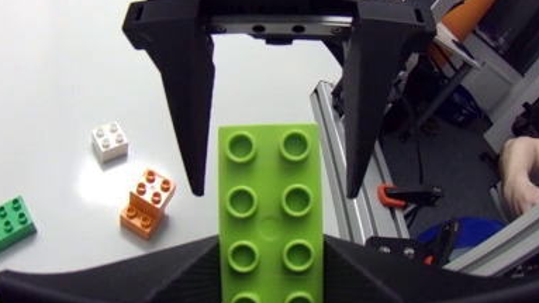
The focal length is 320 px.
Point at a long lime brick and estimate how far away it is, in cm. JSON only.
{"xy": [270, 226], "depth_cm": 9.5}
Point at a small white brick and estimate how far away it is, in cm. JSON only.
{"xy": [110, 140], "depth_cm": 30.0}
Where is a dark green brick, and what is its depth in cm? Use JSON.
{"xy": [2, 226], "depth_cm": 19.7}
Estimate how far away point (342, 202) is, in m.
0.380
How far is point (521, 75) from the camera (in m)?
2.601
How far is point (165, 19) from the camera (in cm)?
12.6
